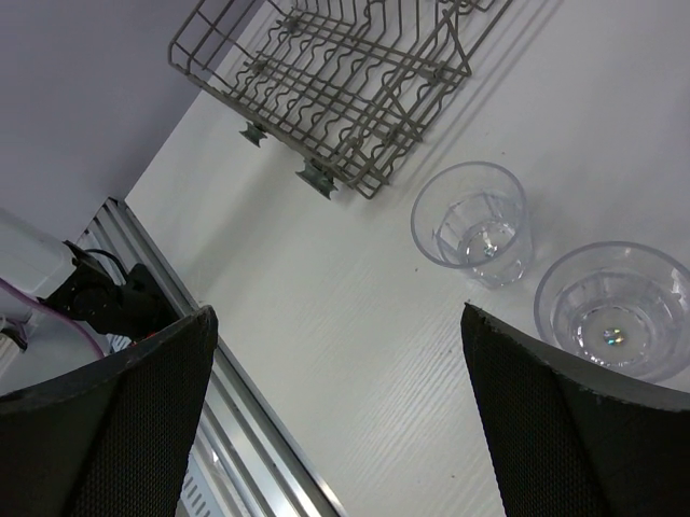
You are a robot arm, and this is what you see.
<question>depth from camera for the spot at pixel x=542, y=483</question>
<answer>That's 0.090 m.</answer>
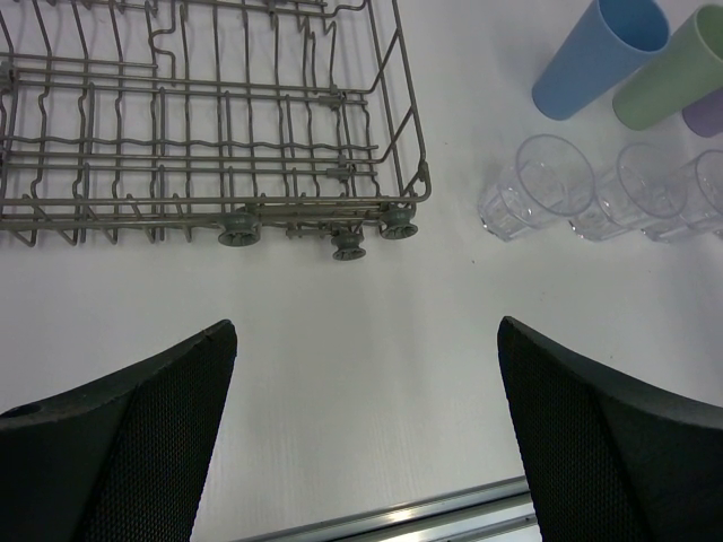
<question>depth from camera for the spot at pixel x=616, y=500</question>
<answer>That's 0.078 m.</answer>
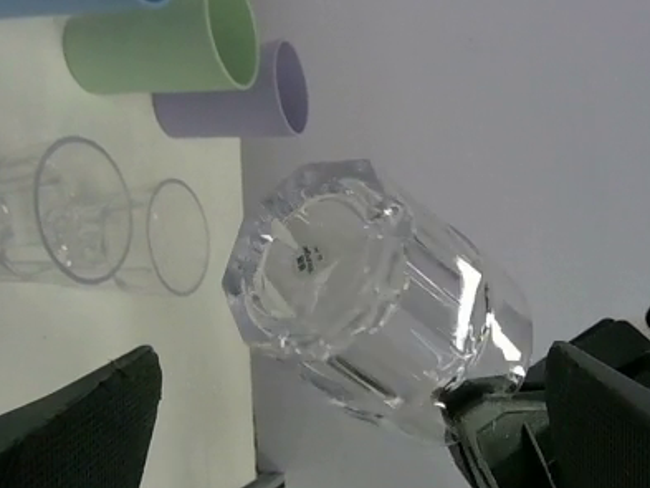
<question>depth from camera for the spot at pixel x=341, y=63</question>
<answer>That's 0.826 m.</answer>
